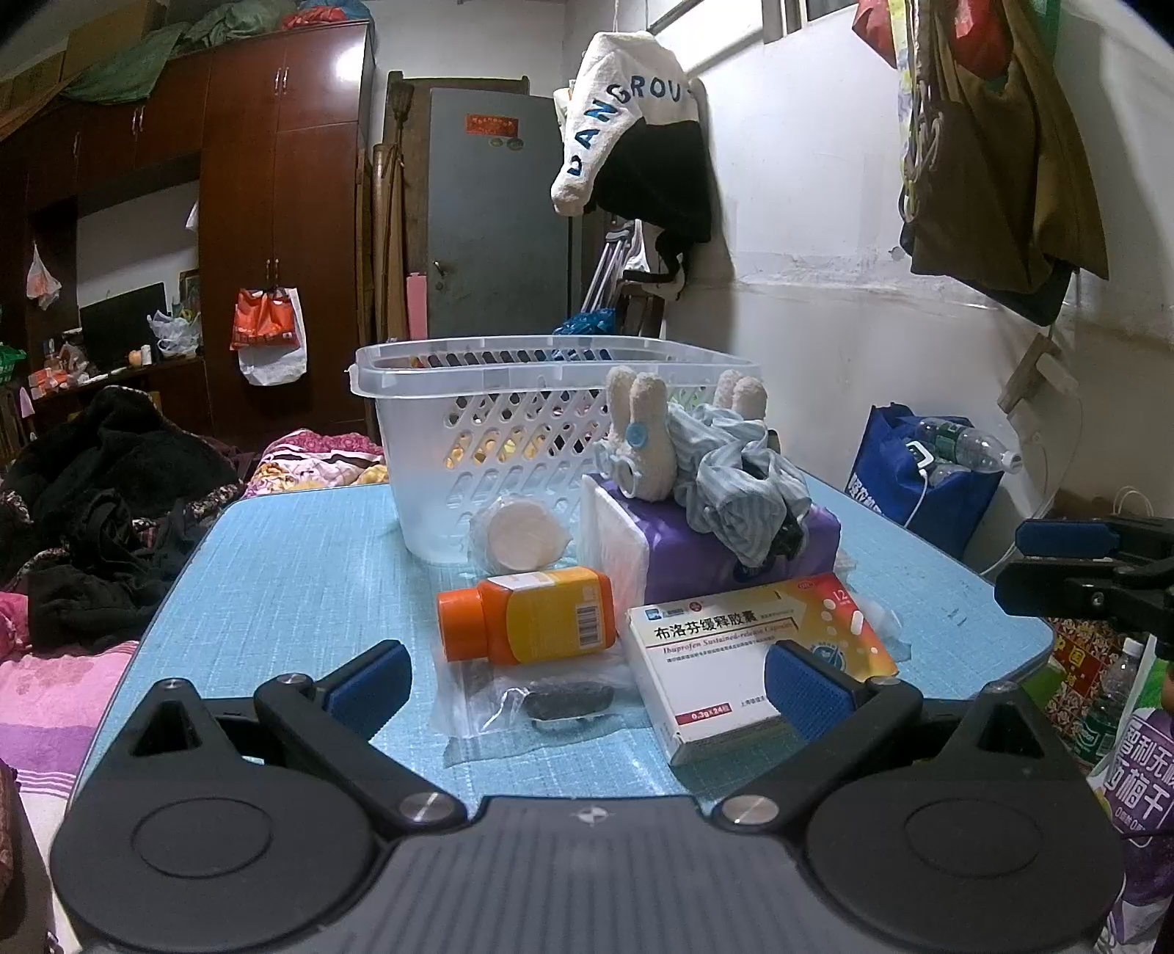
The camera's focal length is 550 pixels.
Pretend the robot grabs the round white lid at pixel column 521, row 533 and brings it to the purple tissue pack at pixel column 719, row 551. Does the gripper carry it left or right in the frame?
Answer: right
Toward the medicine box at pixel column 741, row 646, how far does the white plastic basket at pixel column 513, row 412 need to go in each camera direction: left/right, up/down, forward/back? [cm]
Answer: right: 11.0, down: 11.9 and back: 8.8
Which horizontal direction in the frame leads the medicine box at pixel column 741, row 646 to the orange bottle at pixel column 536, row 617?
Answer: left
The orange bottle at pixel column 536, row 617 won't move. To reach it, does the white plastic basket at pixel column 513, row 412 go up or down in the image?
Answer: down
